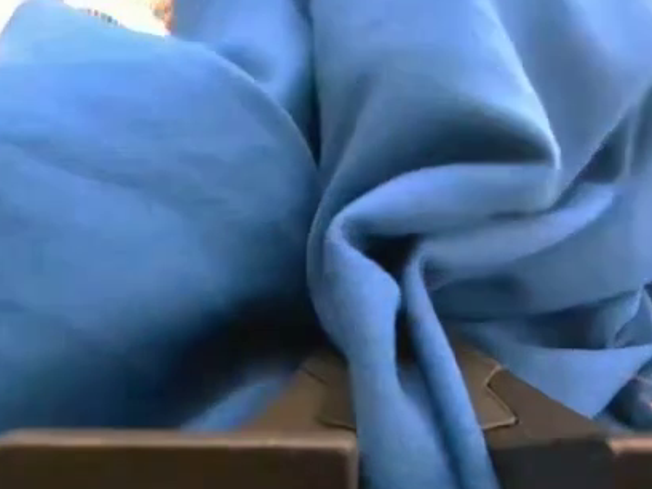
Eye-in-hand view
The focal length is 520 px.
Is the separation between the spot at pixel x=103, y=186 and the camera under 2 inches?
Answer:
No
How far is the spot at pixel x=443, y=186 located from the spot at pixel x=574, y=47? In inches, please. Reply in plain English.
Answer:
Just about 1.7 inches.
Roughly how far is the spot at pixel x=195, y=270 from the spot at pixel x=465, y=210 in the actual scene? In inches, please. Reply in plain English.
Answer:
About 1.9 inches.
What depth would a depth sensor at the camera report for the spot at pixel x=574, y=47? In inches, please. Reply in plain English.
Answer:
Roughly 3.9 inches.
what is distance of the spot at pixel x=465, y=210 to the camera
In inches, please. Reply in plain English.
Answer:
Approximately 3.5 inches.
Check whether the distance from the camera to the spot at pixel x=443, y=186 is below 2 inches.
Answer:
No
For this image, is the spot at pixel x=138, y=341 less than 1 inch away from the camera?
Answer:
No
